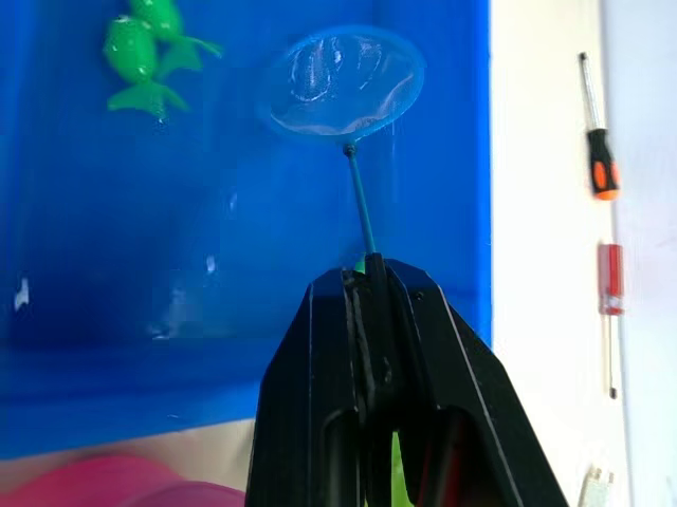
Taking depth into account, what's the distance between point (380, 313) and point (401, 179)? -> 162 millimetres
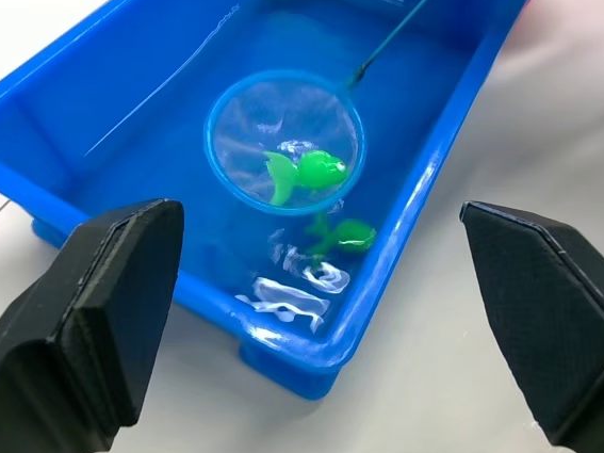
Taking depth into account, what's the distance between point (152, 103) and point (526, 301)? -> 226 millimetres
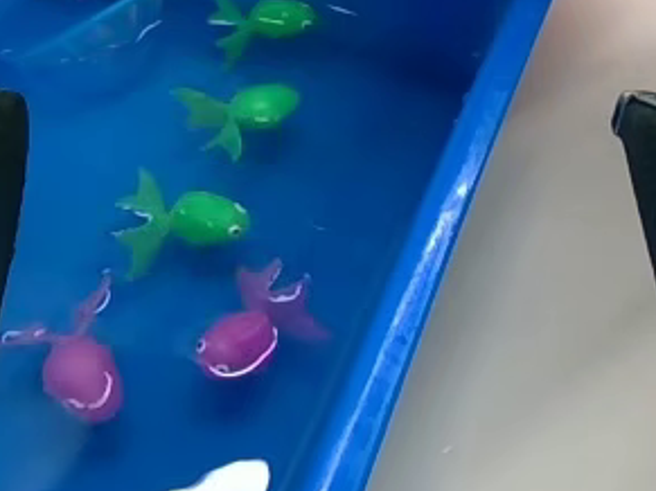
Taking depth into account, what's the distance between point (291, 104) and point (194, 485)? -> 124 millimetres
